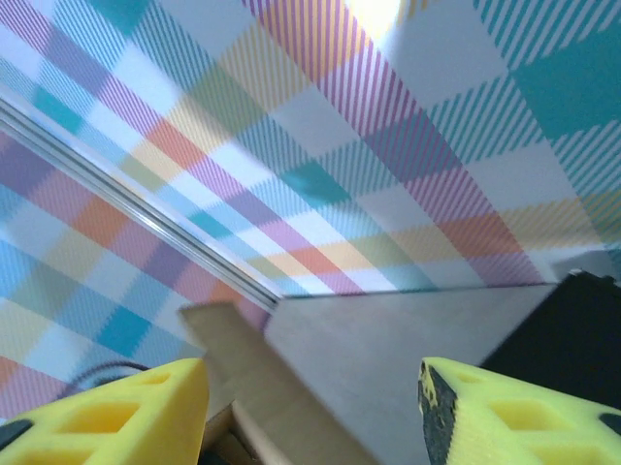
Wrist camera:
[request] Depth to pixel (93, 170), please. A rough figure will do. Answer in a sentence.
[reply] The distance between the lens and pixel (93, 170) is 0.81 m.
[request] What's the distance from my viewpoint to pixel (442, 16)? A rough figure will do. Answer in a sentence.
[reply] The estimated depth of pixel (442, 16) from the camera is 0.32 m.
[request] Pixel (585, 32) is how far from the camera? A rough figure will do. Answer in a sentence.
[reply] Seen from the camera, pixel (585, 32) lies at a depth of 0.29 m.
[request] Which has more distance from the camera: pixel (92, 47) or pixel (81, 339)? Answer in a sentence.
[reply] Comparing pixel (92, 47) and pixel (81, 339), the more distant object is pixel (81, 339).
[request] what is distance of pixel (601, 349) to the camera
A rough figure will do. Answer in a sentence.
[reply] Along the camera's viewing axis, pixel (601, 349) is 0.40 m out.
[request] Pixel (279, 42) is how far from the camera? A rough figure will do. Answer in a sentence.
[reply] The distance from the camera to pixel (279, 42) is 0.40 m.
